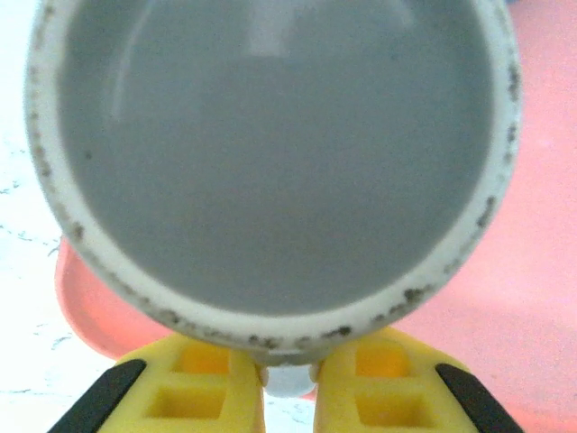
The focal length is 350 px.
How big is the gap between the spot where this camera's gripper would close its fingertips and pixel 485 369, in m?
0.130

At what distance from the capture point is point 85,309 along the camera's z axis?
0.466 feet

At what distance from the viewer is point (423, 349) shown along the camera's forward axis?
69mm

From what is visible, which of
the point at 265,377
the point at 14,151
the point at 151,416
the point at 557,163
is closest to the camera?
the point at 151,416

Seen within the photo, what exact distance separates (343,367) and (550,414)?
0.183m

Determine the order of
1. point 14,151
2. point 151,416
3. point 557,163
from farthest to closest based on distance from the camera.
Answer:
point 557,163, point 14,151, point 151,416

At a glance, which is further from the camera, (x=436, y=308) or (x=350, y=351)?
(x=436, y=308)

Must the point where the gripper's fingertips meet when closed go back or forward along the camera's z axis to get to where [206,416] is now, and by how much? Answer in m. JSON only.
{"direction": "back", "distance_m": 0.036}

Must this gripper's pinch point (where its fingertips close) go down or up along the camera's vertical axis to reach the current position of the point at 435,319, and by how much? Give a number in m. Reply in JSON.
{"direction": "down", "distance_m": 0.019}

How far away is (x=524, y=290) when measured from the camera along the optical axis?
168 millimetres

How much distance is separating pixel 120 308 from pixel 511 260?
7.01 inches

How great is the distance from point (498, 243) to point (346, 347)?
0.424 feet

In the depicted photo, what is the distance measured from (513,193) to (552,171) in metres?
0.021

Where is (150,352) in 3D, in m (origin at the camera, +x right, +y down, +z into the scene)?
(-0.026, 0.026, 0.067)

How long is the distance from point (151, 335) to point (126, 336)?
10 millimetres

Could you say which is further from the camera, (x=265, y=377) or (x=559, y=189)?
(x=559, y=189)

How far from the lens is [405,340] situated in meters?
0.072

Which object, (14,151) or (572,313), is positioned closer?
(14,151)

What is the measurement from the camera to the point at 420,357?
66mm

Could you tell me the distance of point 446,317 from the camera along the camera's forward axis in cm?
16.5

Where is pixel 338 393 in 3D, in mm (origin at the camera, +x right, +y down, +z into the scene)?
(8, 28, 55)

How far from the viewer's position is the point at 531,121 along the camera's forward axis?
0.158 metres

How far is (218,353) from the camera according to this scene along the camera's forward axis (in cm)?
7.1

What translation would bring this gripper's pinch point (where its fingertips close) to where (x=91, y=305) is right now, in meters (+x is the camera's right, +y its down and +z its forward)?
(-0.081, 0.007, 0.048)

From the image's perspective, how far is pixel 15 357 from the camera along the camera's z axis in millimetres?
151

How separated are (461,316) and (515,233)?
0.046 m

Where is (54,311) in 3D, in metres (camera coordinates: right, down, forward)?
(-0.100, 0.042, 0.151)
